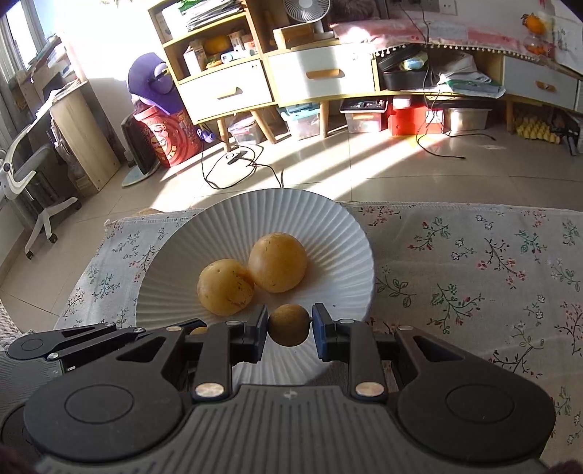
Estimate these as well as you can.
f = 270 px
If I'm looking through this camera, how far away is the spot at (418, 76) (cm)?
~73.4 cm
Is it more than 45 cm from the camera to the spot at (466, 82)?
yes
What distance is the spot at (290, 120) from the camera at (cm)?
~104.0 cm
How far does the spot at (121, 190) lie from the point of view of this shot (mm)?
~1302 mm
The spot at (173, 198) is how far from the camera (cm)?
~104.7 cm
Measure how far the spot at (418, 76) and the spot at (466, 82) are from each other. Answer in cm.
~19.4 cm
